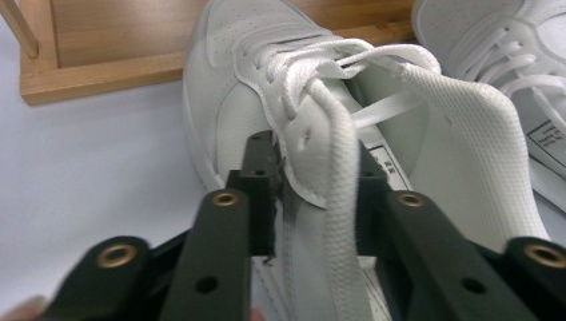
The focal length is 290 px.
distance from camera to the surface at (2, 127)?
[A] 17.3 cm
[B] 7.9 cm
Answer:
A
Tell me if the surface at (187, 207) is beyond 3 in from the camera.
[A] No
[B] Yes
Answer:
B
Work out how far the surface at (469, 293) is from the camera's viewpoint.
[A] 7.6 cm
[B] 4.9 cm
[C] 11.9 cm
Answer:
B
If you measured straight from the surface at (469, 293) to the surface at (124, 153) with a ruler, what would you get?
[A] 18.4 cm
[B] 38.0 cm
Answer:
A
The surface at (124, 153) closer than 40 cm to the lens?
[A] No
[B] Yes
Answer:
B
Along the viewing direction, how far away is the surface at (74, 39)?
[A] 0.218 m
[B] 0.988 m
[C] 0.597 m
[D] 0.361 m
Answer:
A
